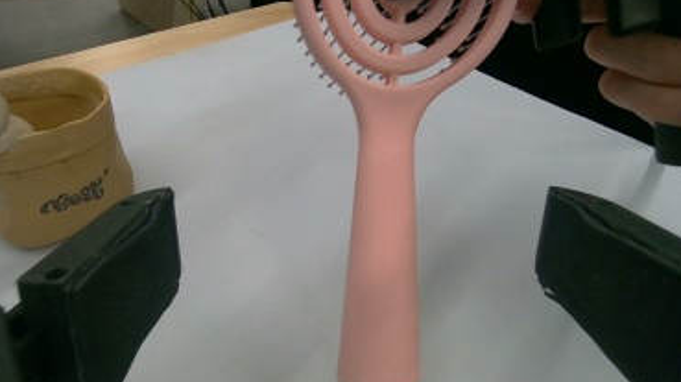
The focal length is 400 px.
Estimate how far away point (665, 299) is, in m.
0.064
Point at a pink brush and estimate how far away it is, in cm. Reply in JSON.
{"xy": [392, 78], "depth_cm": 13.4}
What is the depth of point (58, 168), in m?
0.209
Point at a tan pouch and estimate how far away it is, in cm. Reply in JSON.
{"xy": [45, 185], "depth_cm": 20.9}
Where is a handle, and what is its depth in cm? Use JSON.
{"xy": [379, 342], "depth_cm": 13.6}
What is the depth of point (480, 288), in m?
0.251
